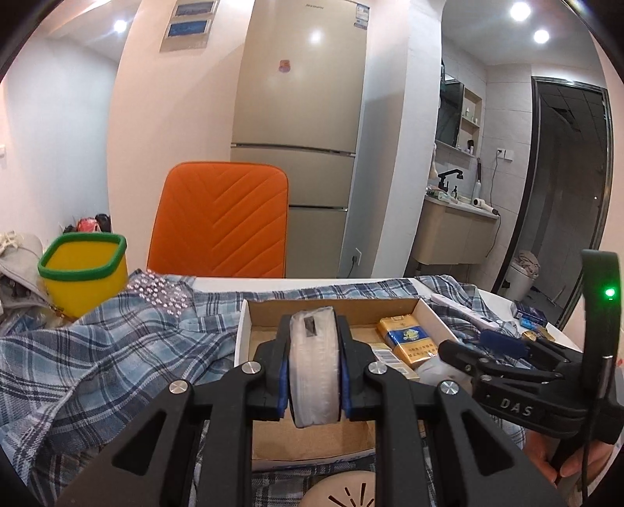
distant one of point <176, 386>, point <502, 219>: point <502, 219>
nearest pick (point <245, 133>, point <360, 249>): point <245, 133>
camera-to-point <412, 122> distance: 3.3 ft
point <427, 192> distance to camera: 4.3 ft
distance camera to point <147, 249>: 4.6 ft
